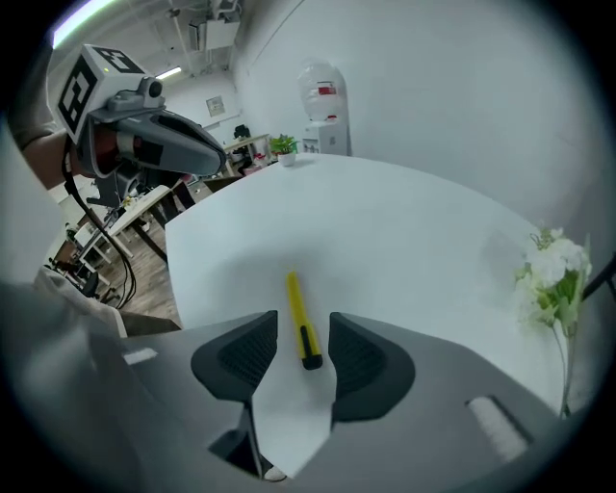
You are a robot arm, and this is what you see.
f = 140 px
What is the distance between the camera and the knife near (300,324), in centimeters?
Estimated at 12.3 cm.
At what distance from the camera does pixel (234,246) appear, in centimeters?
Maybe 22.1 cm.
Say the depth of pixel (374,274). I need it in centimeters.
16.0 cm, roughly.
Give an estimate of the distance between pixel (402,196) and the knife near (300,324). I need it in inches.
It's about 11.7 in.
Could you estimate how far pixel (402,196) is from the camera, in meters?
Somewhere near 0.262 m.
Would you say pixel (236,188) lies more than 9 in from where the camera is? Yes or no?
yes
